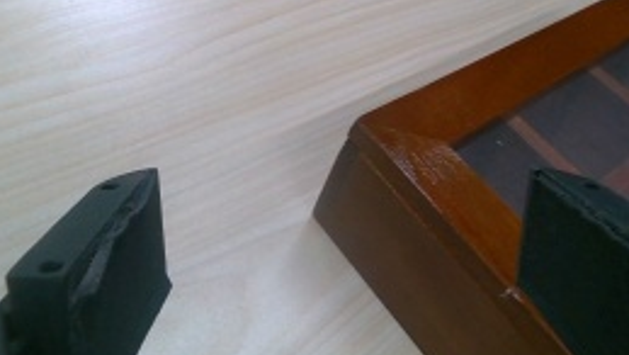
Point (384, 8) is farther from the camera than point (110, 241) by 0.242 m.
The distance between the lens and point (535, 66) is 0.215 m.
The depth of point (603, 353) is 0.077 m.
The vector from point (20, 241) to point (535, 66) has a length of 0.208 m.
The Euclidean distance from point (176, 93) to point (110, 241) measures 0.175 m.
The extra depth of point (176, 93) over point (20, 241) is 0.056 m.
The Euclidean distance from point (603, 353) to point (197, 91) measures 0.203 m.
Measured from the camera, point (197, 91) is 0.243 m away.
